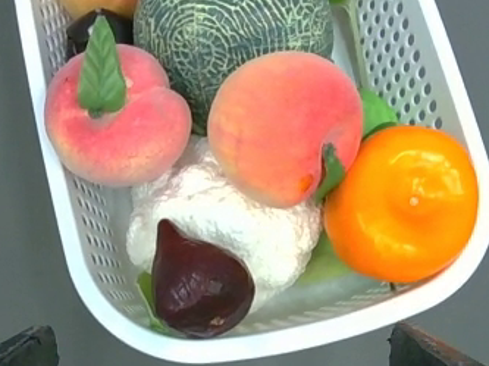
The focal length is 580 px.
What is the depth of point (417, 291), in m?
0.30
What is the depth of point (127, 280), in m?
0.35
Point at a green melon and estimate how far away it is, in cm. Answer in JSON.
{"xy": [232, 0], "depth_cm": 29.8}
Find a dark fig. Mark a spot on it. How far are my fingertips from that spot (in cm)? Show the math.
Where the fingertips would meet: pixel (221, 339), depth ≈ 14.9 cm
Dark fig: pixel (198, 281), depth ≈ 28.5 cm
Ahead = object depth - fingertip depth = 28.5 - 14.9 = 13.6 cm
Right of the fingertips ≈ -1.0 cm
Down from the fingertips ≈ -1.1 cm
Total distance = sqrt(ahead^2 + right^2 + down^2) = sqrt(13.6^2 + (-1.0)^2 + (-1.1)^2) = 13.7 cm
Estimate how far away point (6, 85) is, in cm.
41.7
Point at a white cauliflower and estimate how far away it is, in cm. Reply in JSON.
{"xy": [225, 213], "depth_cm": 31.2}
